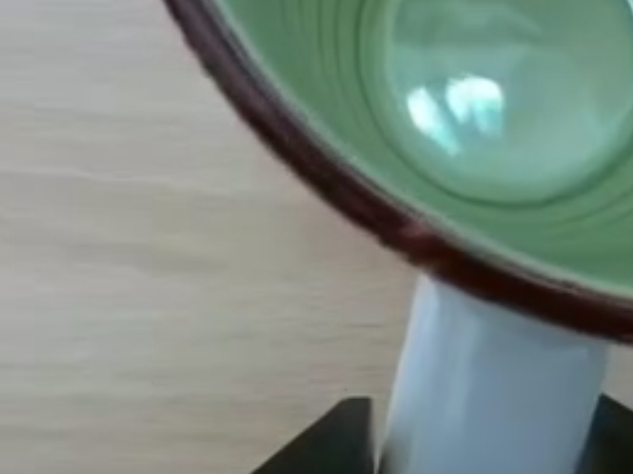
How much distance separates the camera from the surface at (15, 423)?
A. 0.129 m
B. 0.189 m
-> B. 0.189 m
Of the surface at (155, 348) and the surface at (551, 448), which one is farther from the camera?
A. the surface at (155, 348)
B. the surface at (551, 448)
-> A. the surface at (155, 348)
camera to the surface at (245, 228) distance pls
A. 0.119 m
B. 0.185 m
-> B. 0.185 m
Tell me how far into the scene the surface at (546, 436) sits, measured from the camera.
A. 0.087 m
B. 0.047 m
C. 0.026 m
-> A. 0.087 m
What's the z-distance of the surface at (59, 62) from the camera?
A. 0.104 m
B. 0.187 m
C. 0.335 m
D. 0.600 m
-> B. 0.187 m
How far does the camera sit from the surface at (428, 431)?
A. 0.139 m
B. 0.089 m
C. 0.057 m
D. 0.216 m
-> B. 0.089 m
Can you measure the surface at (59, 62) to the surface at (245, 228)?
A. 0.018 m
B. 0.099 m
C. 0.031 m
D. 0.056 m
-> D. 0.056 m
